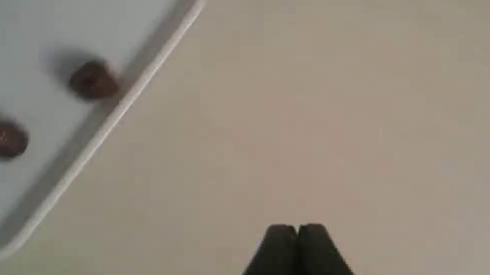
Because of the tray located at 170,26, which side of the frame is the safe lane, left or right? Right.
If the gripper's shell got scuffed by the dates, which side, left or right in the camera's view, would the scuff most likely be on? Left.
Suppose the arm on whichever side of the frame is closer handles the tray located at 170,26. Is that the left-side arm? Yes.
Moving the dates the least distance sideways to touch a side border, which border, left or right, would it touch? Left.
